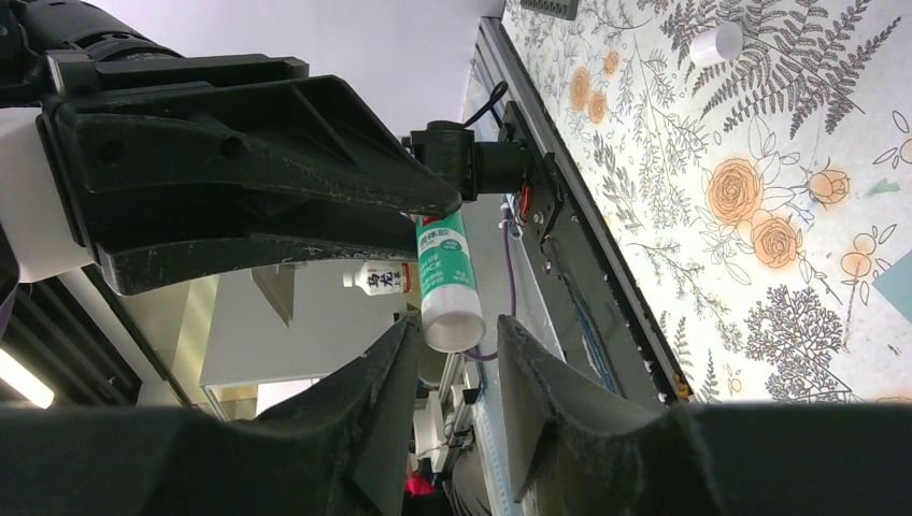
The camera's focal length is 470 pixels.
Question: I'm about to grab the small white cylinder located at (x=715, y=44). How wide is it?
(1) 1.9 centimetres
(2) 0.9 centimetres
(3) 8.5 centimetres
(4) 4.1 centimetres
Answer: (1)

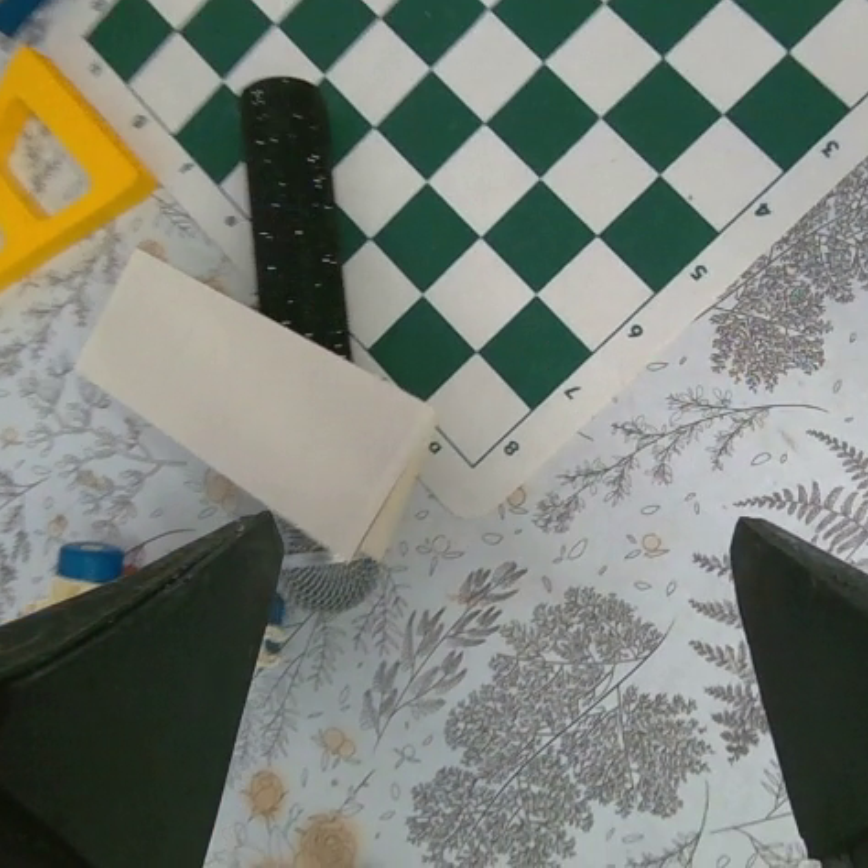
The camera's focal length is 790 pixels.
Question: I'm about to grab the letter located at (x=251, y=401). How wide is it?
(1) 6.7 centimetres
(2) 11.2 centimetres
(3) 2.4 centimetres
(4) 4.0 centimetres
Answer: (1)

